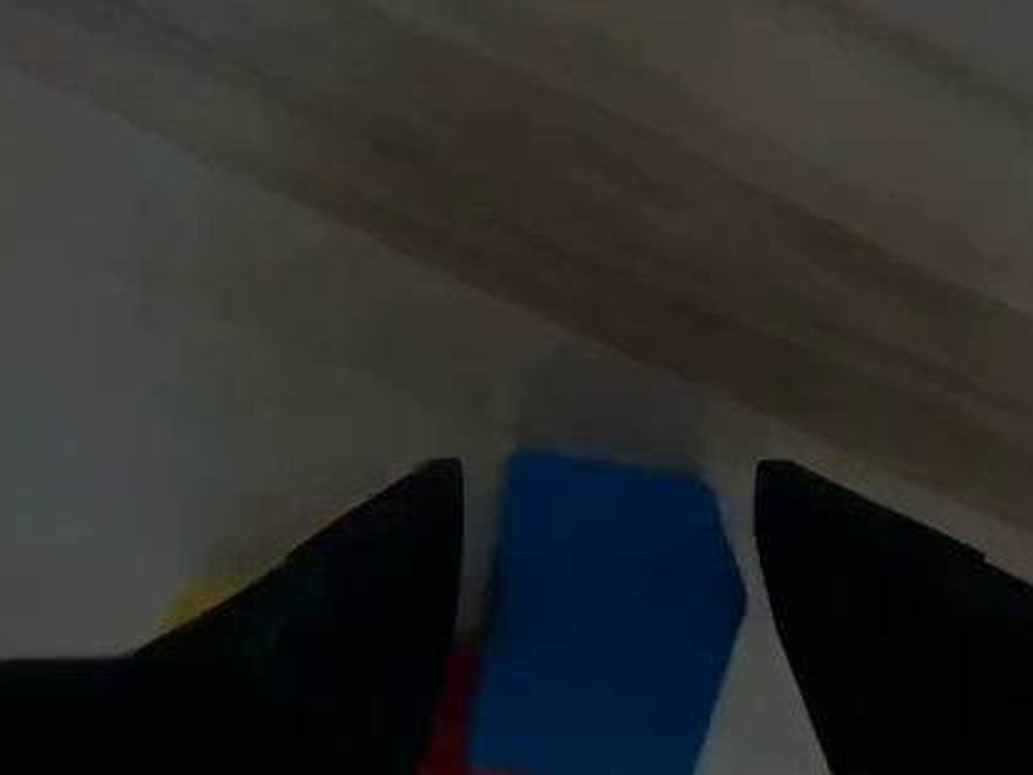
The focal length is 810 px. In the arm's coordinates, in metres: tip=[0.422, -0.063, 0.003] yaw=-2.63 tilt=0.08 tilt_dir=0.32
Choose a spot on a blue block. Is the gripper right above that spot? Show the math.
Blue block: at (592, 622)
Where the gripper would land: (618, 488)
Error right in the image ≈ -0.003 m
Error up in the image ≈ -0.006 m
Image right, in the arm's axes = (cos(yaw), sin(yaw)) = (cos(-2.63), sin(-2.63)) = (-0.872, -0.490)
Image up, in the arm's axes = (-sin(yaw), cos(yaw)) = (0.490, -0.872)
Move = error right · image right + error up · image up = -0.003 · (-0.872, -0.490) + (-0.006) · (0.490, -0.872) = (0.000, 0.007) m
New position = tip + move = (0.422, -0.063) + (0.000, 0.007) = (0.422, -0.056) m
Length of the move = √(0.000² + 0.007²) = 0.007 m
Lined up (within 0.02 m)? 0.007 < 0.02, so yes
